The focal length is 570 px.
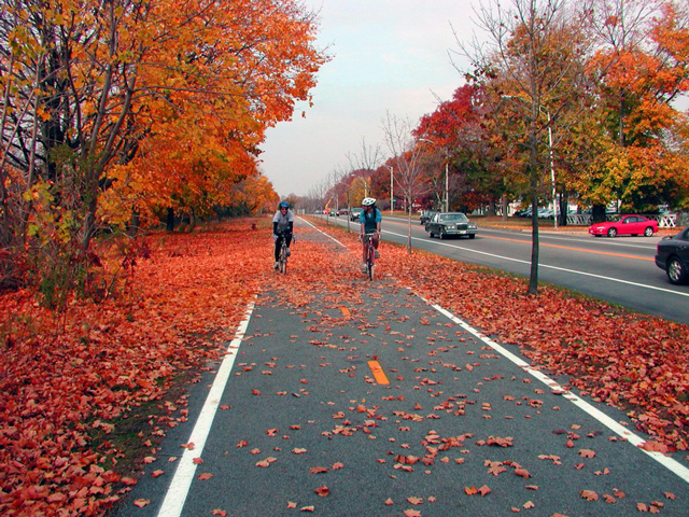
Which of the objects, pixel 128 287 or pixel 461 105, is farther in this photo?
pixel 461 105

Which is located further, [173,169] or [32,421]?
[173,169]

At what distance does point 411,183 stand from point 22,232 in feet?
63.2

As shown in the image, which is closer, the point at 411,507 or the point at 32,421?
the point at 411,507

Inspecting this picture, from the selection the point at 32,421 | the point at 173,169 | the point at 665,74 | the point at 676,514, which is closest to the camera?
the point at 676,514

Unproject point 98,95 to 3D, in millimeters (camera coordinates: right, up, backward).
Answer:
(-5823, 3861, -13539)

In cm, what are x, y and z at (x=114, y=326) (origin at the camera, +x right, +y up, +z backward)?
(-352, -105, -875)

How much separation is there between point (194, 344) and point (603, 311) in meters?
7.02

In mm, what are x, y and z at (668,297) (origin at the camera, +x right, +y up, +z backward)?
(6832, -830, -12078)

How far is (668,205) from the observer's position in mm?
50250

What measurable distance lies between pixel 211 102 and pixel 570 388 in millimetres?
9064

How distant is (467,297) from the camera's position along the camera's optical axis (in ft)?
39.2

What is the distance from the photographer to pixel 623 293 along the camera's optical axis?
12.8 meters

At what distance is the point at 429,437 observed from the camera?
460cm

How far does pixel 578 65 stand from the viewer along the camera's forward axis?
1123 cm

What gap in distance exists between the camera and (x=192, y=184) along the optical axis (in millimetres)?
30078

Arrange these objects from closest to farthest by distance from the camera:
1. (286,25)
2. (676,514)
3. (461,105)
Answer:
1. (676,514)
2. (286,25)
3. (461,105)

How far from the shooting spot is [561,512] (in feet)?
11.5

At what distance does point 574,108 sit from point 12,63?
991cm

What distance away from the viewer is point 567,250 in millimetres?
25125

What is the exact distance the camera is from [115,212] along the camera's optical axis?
1051cm

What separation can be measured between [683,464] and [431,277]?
11.6 metres

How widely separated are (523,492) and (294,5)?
24.3m
